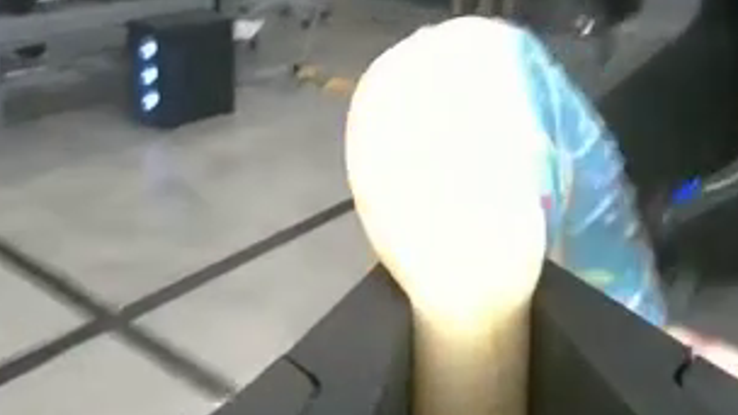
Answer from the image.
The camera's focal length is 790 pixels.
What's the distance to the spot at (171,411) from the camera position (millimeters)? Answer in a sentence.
The estimated depth of the spot at (171,411) from the camera is 1956 millimeters.
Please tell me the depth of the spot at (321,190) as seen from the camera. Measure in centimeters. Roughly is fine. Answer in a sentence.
From the lens, the spot at (321,190) is about 325 centimeters away.
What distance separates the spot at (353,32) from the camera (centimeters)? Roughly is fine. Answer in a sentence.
From where the picture was taken, the spot at (353,32) is about 568 centimeters away.
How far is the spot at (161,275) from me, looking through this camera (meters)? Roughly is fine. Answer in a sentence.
The camera is separated from the spot at (161,275) by 2.54 meters.
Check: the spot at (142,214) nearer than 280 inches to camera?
Yes
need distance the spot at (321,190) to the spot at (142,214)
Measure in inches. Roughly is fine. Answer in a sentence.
The spot at (142,214) lies at a distance from the spot at (321,190) of about 28 inches.
